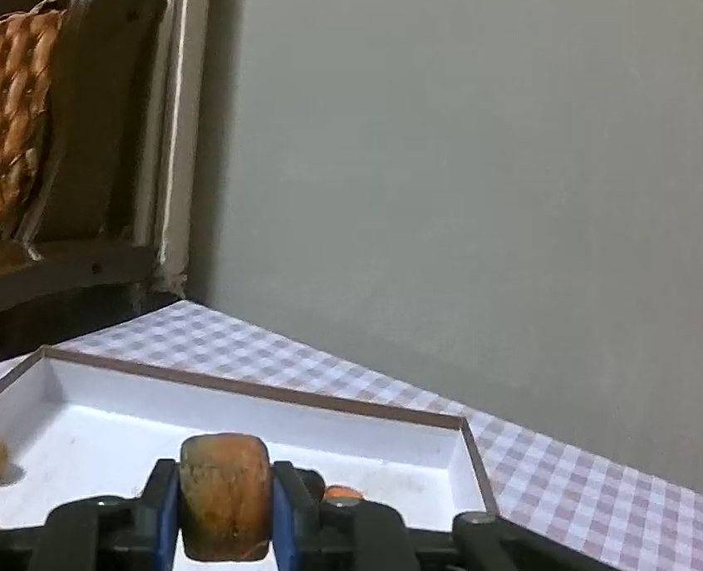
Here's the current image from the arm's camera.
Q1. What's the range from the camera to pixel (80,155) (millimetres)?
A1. 640 millimetres

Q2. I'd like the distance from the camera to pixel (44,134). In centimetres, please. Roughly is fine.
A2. 62 centimetres

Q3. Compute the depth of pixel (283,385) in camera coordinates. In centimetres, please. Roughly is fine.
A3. 56 centimetres

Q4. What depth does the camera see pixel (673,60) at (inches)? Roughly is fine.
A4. 19 inches

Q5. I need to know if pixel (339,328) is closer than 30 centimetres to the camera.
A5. no

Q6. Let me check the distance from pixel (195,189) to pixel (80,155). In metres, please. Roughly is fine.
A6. 0.17 metres

